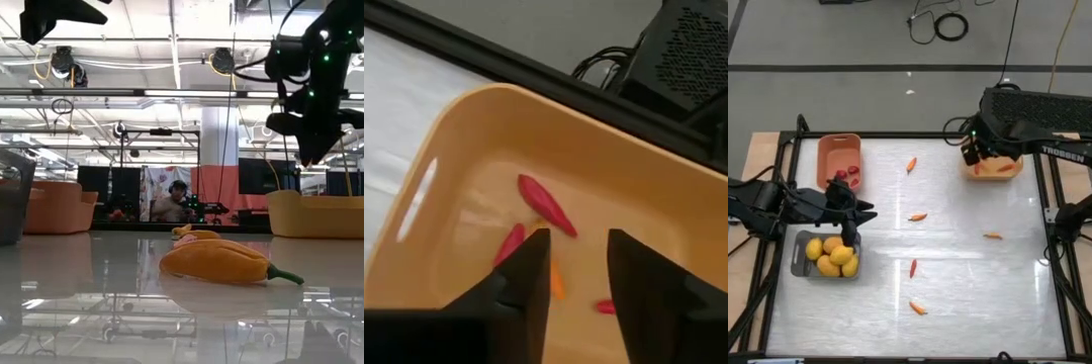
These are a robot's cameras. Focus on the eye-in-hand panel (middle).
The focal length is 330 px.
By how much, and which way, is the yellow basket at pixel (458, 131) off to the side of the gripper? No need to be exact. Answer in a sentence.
The left/right displacement of the yellow basket at pixel (458, 131) relative to the tool tip is 6 cm to the left.
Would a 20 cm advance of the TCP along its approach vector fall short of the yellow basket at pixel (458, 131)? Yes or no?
No.
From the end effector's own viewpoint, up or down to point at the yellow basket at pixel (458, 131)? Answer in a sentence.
From the wrist cam's viewpoint, getting the tool on the yellow basket at pixel (458, 131) means going up.
